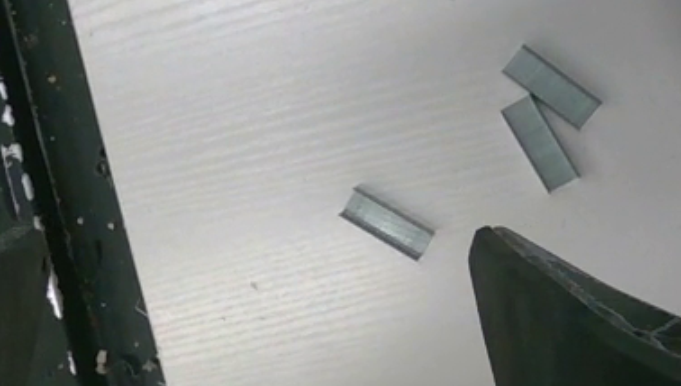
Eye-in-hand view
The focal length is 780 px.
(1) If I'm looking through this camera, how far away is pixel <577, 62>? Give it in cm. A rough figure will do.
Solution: 30 cm.
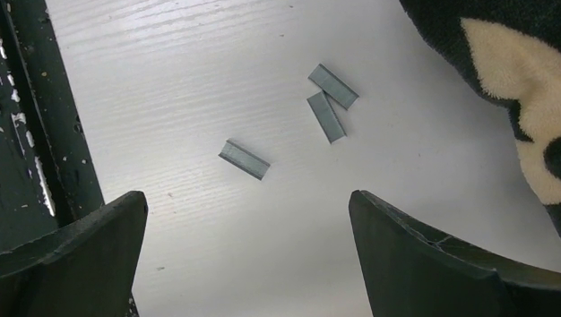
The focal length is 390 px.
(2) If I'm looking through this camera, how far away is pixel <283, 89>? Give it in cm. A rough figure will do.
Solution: 28 cm.
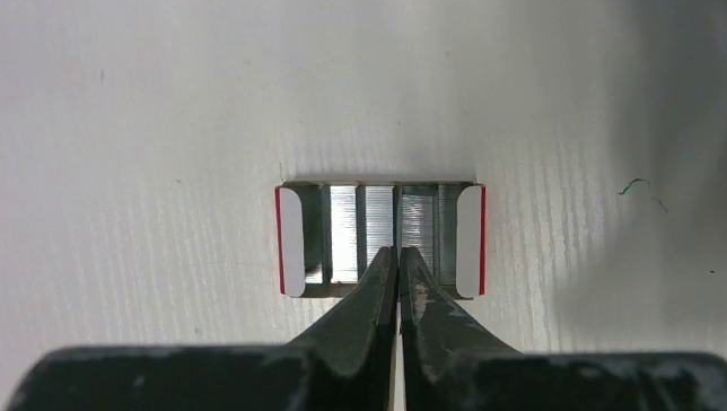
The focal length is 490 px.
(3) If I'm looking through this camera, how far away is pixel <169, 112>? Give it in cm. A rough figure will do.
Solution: 18 cm.
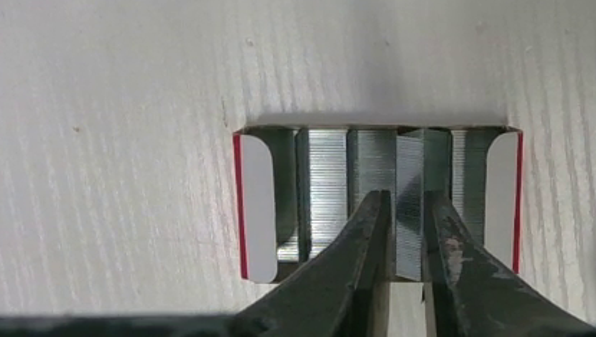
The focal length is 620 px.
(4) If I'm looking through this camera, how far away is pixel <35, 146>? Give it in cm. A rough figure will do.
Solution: 18 cm.
